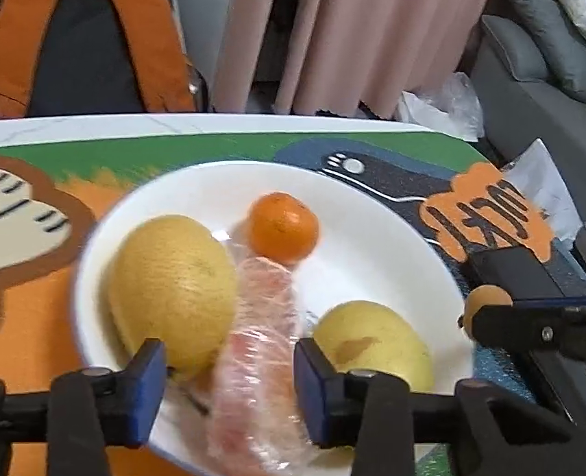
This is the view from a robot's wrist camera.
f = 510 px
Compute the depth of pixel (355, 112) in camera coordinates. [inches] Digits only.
76.8
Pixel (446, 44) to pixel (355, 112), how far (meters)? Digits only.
0.480
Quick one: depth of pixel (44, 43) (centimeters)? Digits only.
51.3
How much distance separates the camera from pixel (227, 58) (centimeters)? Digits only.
158.2
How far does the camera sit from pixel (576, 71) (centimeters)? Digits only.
168.3
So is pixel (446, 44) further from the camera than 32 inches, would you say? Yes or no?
yes
